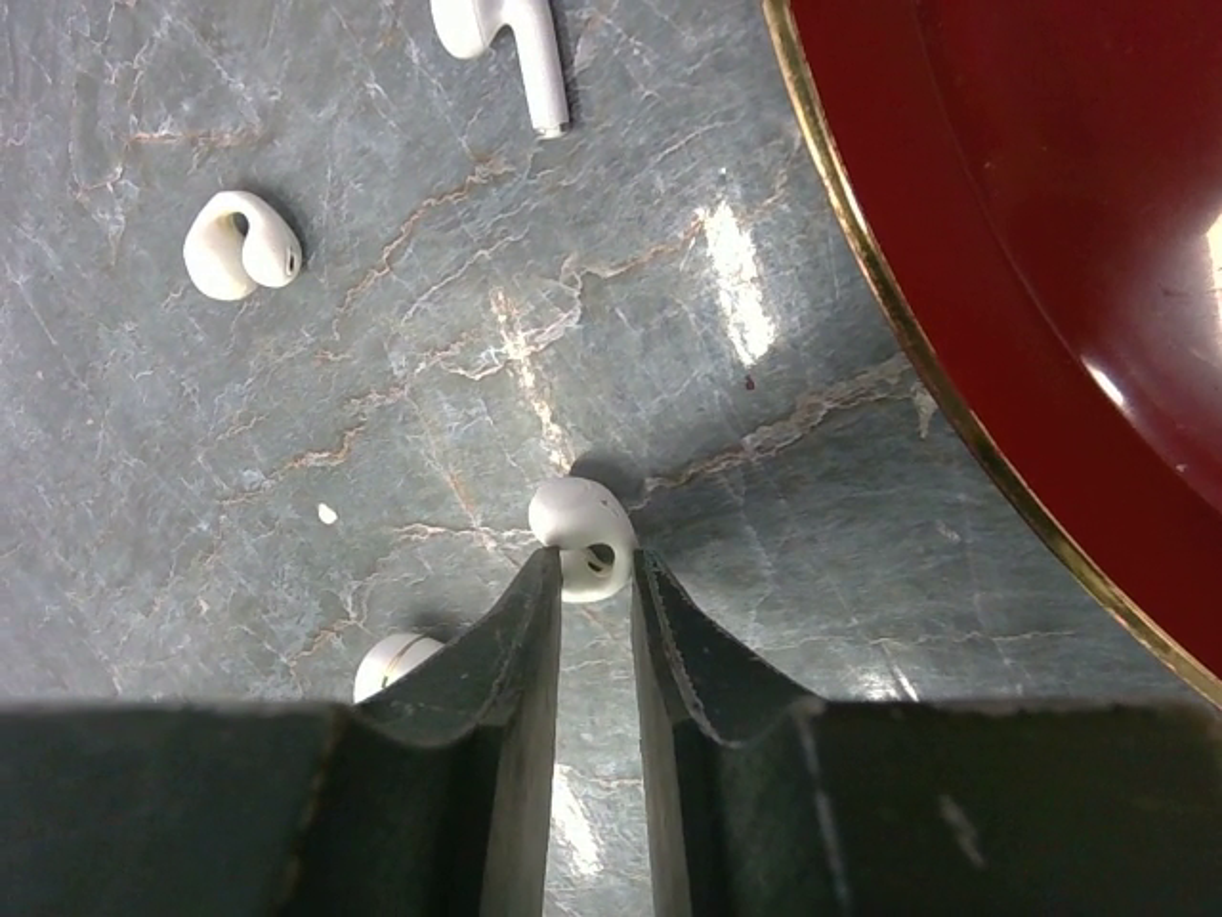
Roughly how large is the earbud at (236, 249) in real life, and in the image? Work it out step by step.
True size ≈ 2.4 cm
Endpoints: (201, 214), (272, 286)
Size in pixels = √((272 - 201)² + (286 - 214)²) = 101 px
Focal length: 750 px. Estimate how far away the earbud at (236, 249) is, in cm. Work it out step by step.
Distance from the camera = focal length × true size / size in pixels = 750 × 2.4 / 101 = 17.8 cm
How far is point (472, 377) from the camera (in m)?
0.158
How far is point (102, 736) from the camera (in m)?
0.033
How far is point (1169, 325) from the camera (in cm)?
9.2
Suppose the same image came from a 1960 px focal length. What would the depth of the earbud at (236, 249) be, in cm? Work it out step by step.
Distance from the camera = focal length × true size / size in pixels = 1960 × 2.4 / 101 = 46.6 cm
